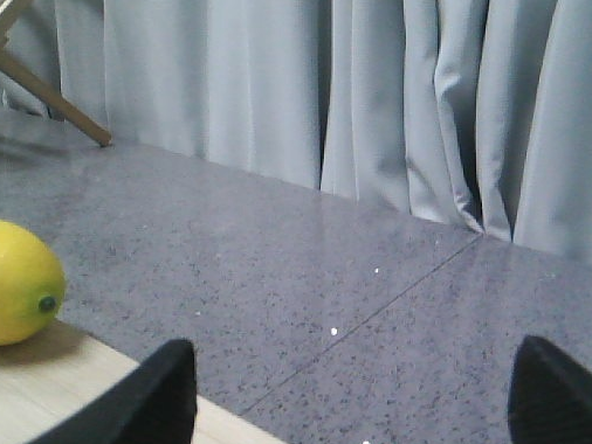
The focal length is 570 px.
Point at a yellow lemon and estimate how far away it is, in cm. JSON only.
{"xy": [15, 279], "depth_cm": 27.9}
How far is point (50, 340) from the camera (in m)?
0.31
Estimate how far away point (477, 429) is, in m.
0.29
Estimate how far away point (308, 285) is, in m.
0.43
